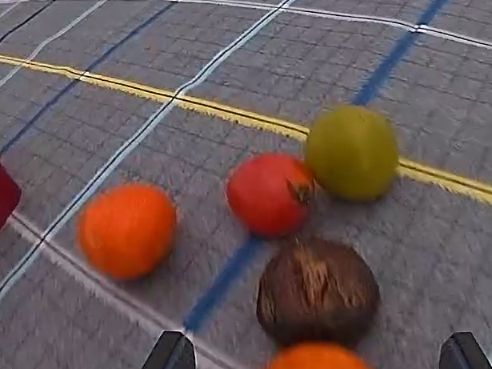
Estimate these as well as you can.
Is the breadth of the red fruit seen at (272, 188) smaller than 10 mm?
No
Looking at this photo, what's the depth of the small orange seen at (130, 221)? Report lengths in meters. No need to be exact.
0.17
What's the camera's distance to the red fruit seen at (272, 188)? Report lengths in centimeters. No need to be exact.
18
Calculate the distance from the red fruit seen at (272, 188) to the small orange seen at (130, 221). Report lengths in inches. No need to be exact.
2
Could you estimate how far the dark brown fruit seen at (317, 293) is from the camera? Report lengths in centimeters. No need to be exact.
15
